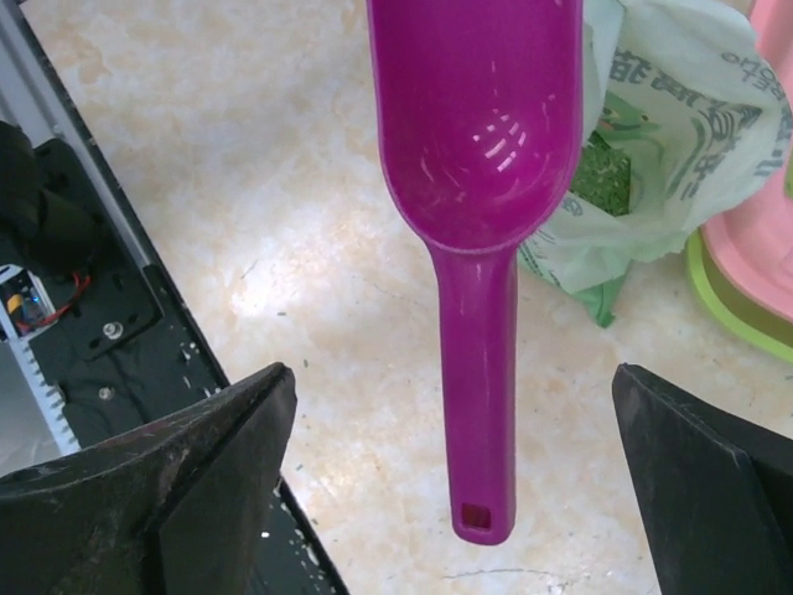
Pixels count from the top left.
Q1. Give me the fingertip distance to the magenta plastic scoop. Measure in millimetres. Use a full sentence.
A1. The separation between the fingertips and the magenta plastic scoop measures 60 millimetres.

